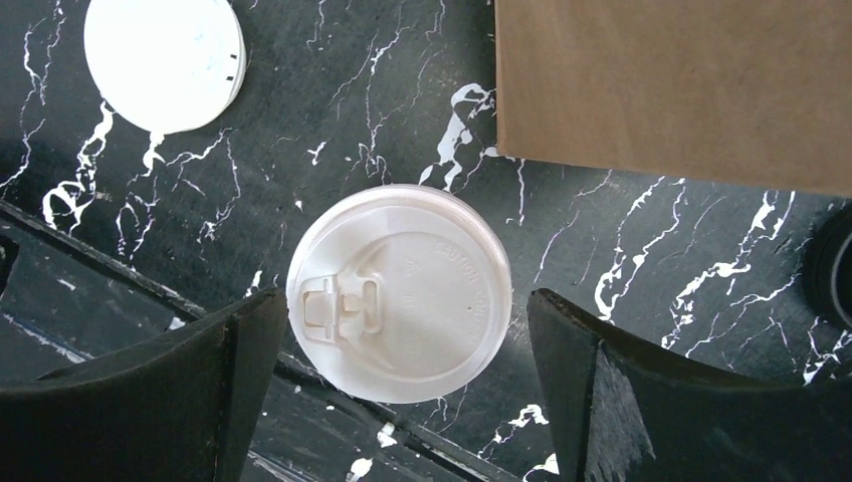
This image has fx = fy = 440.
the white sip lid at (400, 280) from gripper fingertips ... 14 mm
